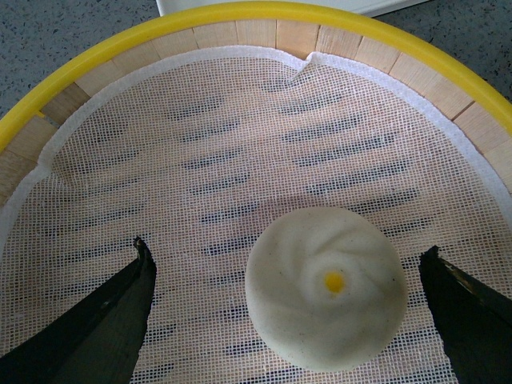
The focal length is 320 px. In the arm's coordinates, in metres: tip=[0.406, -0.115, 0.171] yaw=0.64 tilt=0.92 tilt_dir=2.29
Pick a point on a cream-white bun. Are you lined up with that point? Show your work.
Cream-white bun: pixel (327, 289)
Going straight down, the gripper lands at: (283, 264)
Offset right in the picture ≈ 0.013 m
Offset up in the picture ≈ -0.007 m
Picture right, in the arm's axes = (cos(yaw), sin(yaw)) = (cos(0.64), sin(0.64)) = (0.802, 0.597)
Picture up, in the arm's axes = (-sin(yaw), cos(yaw)) = (-0.597, 0.802)
Move = offset right × picture right + offset up × picture up = 0.013 × (0.802, 0.597) + (-0.007) × (-0.597, 0.802) = (0.015, 0.002) m
Goal = tip + move = (0.406, -0.115) + (0.015, 0.002) = (0.421, -0.113) m
Distance to move = √(0.015² + 0.002²) = 0.015 m
Lined up (within 0.02 m)? 0.015 < 0.02, so yes
